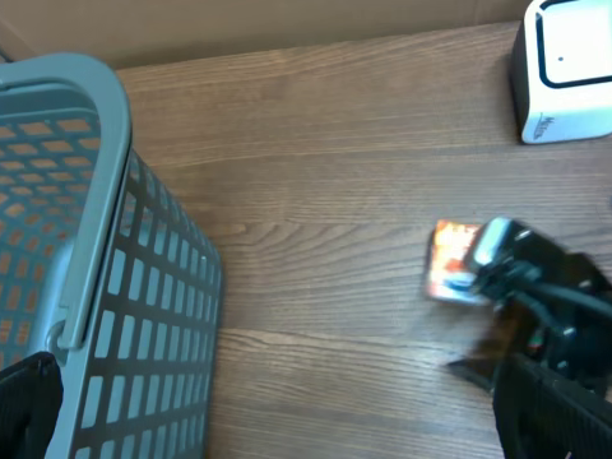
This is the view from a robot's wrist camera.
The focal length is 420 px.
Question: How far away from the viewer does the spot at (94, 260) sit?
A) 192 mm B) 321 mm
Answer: A) 192 mm

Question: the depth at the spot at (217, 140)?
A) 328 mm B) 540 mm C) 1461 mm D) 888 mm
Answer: B) 540 mm

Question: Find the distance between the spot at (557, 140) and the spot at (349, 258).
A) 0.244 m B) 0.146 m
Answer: A) 0.244 m

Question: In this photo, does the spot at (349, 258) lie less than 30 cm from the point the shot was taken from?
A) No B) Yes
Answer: A) No

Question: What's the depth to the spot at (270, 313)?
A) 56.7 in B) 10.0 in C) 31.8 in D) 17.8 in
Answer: D) 17.8 in

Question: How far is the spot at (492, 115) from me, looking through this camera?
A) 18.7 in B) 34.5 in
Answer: A) 18.7 in

